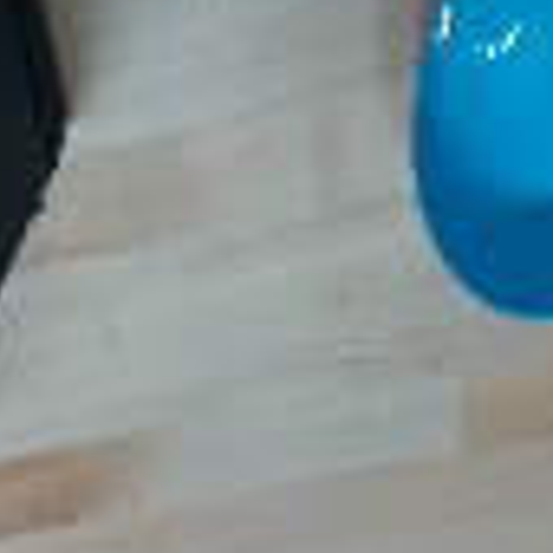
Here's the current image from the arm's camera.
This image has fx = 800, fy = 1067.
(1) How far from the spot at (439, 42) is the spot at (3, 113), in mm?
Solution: Best guess: 164 millimetres.
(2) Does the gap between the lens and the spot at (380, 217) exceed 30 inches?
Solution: No.
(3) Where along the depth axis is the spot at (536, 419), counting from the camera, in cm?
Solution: Close to 38.3 centimetres.
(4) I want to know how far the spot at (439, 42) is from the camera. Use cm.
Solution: About 31.8 centimetres.
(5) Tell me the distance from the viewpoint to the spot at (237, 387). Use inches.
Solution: The depth is 14.8 inches.
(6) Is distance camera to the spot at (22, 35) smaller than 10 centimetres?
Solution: No.
